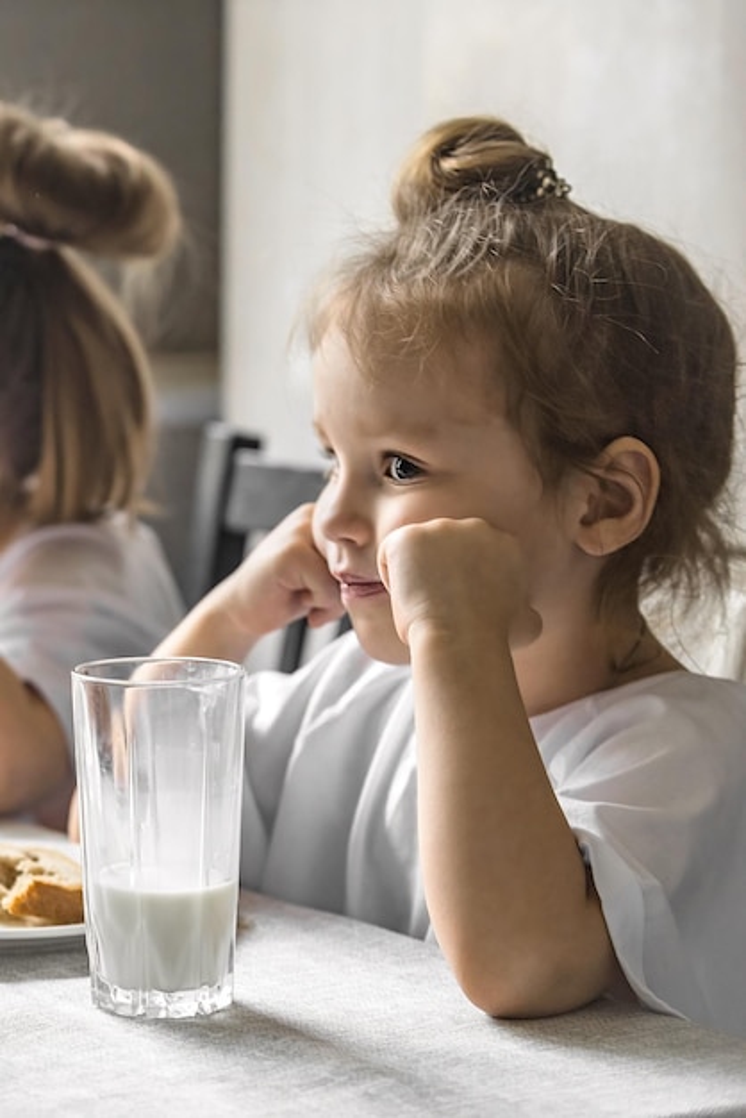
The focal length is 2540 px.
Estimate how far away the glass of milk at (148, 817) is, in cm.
104.9
